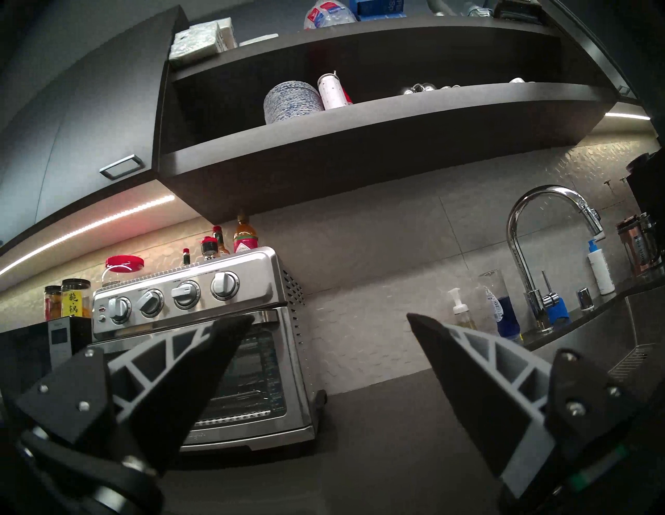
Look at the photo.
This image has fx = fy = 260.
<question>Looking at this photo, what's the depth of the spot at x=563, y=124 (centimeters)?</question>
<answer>Roughly 73.3 centimeters.</answer>
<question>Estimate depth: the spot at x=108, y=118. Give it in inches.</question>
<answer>23.7 inches.</answer>
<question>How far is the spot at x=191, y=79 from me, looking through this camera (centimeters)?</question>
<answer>I'd say 69.9 centimeters.</answer>
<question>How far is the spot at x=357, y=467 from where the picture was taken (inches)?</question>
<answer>It's 11.1 inches away.</answer>
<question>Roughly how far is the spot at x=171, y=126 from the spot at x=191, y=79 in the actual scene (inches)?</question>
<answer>About 7.7 inches apart.</answer>
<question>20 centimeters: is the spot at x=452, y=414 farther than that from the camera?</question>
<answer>yes</answer>
